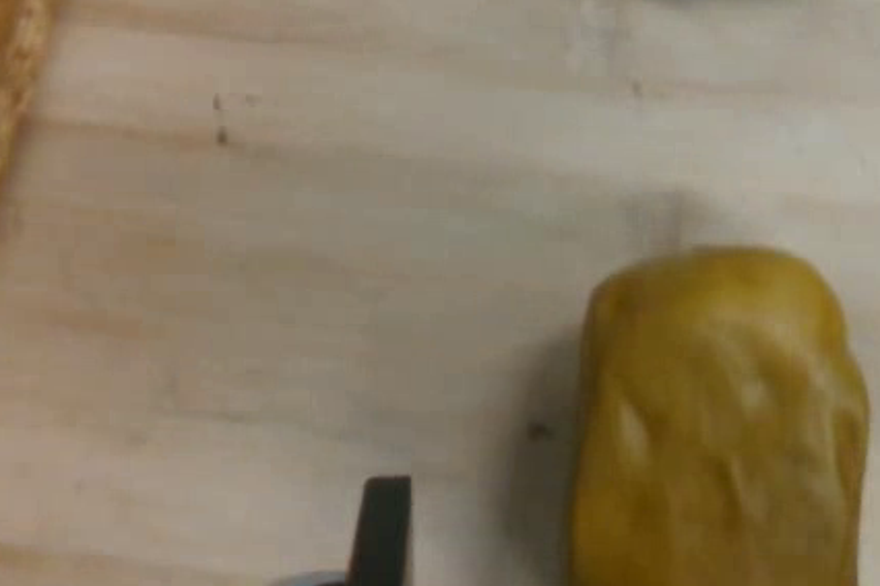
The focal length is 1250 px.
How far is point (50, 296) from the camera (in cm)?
27.5
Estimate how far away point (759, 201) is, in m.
0.269
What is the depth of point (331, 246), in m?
0.274
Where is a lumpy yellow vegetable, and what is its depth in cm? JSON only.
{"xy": [713, 523], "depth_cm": 20.5}
